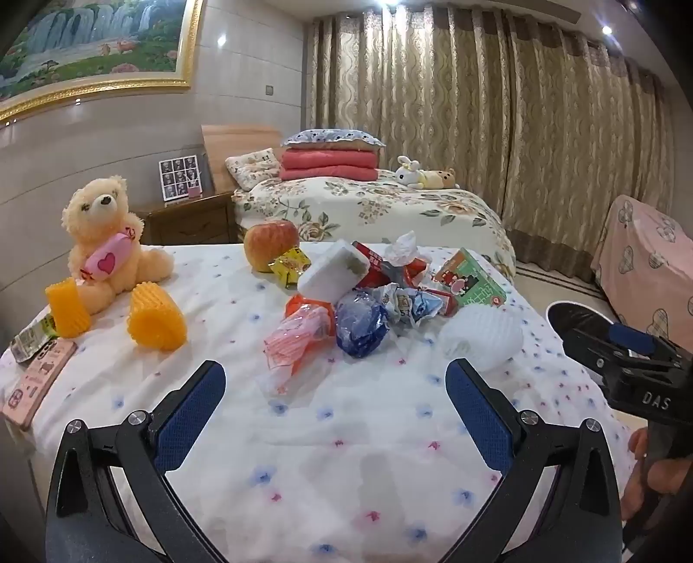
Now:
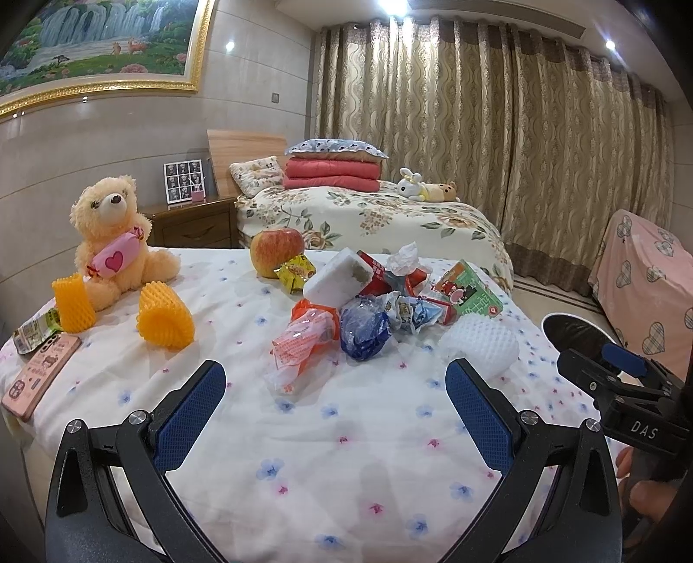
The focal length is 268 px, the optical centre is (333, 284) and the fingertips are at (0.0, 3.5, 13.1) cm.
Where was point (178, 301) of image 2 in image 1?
[169, 302]
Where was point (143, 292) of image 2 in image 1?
[134, 294]
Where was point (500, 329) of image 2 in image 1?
[503, 319]
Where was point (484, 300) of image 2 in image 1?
[486, 290]
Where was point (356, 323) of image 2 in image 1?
[351, 319]
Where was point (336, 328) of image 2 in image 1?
[331, 324]
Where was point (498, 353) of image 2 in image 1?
[501, 343]
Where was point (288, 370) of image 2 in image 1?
[280, 370]
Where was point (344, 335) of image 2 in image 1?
[340, 331]
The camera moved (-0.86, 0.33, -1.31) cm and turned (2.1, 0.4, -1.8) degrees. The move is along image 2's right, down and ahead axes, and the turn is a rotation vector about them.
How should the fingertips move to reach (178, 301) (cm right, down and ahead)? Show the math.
Match in image 1: (169, 302)
Lens distortion: too large to triangulate
Depth by eye: about 25.7 cm
Right of the camera: about -16.9 cm
Down from the camera: about 1.8 cm
Offset = (right, down, depth) - fingertips = (-16.9, 1.8, 25.7) - (0.0, 3.5, 13.1) = (-16.9, -1.7, 12.6) cm
Would the fingertips close on that exact spot? no
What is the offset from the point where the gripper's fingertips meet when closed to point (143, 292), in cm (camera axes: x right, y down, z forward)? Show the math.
Match in image 1: (134, 294)
Lens distortion: too large to triangulate
Depth by eye: about 25.0 cm
Right of the camera: about -21.8 cm
Down from the camera: about 0.9 cm
Offset = (right, down, depth) - fingertips = (-21.8, 0.9, 25.0) - (0.0, 3.5, 13.1) = (-21.8, -2.6, 11.9) cm
Would the fingertips close on that exact spot? no
